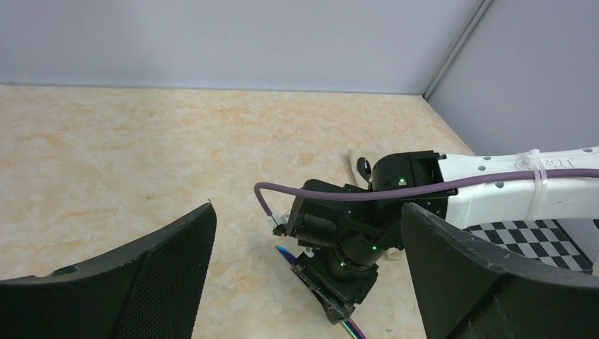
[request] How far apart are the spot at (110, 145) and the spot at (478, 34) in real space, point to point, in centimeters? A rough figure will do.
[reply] approx. 102 centimeters
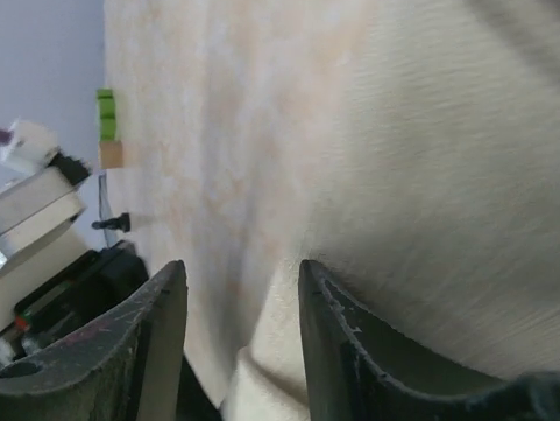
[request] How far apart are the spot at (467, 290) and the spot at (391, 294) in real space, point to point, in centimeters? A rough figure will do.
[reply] approx. 3 centimeters
